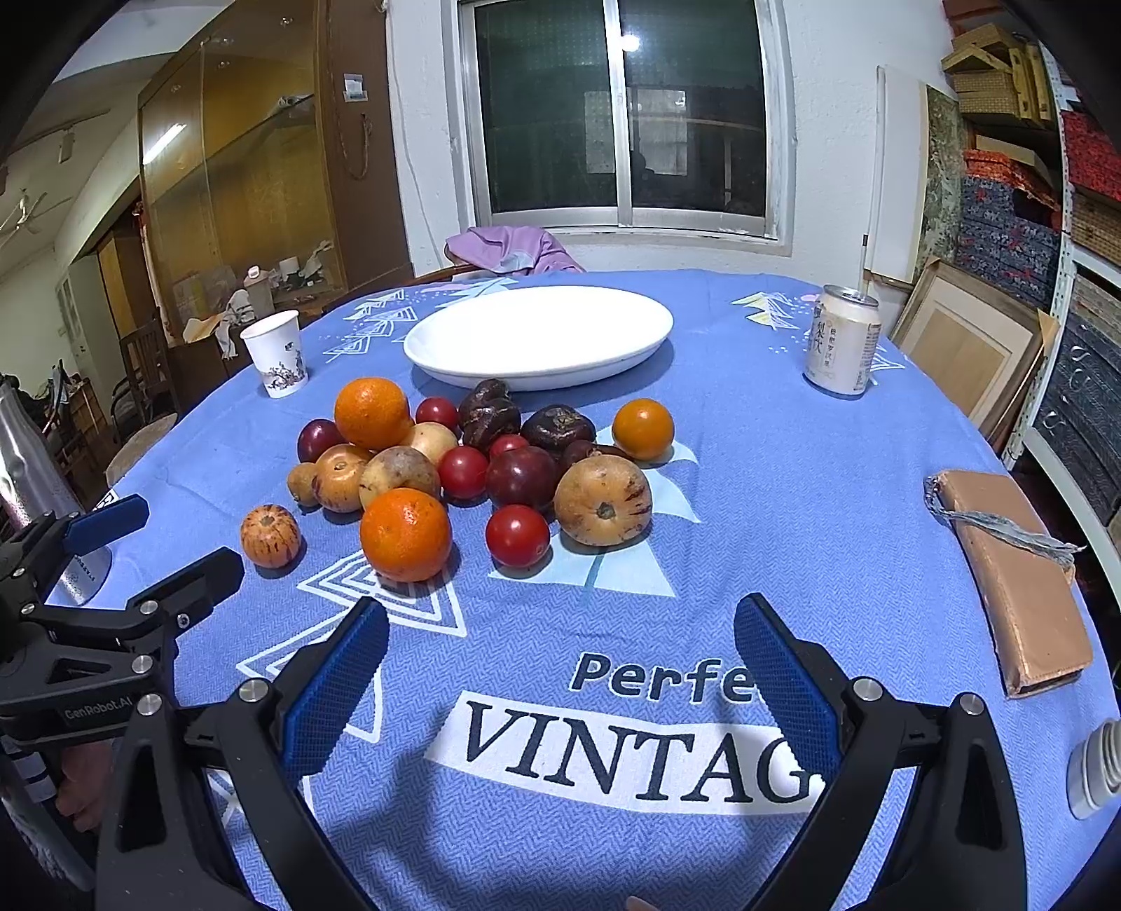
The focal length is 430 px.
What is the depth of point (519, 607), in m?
0.188
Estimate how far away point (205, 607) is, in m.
0.104
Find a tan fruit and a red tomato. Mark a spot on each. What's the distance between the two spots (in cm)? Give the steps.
Tan fruit: pixel (399, 466), depth ≈ 21.6 cm
Red tomato: pixel (516, 530), depth ≈ 19.8 cm
Difference in the image plane ≈ 7.1 cm
Depth difference = 21.6 - 19.8 = 1.8 cm
Total distance = sqrt(difference in the image plane^2 + depth difference^2) = sqrt(7.1^2 + 1.8^2) = 7.3 cm
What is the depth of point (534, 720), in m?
0.144
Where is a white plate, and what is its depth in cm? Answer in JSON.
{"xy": [558, 336], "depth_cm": 43.6}
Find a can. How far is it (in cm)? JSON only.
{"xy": [846, 317], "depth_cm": 28.4}
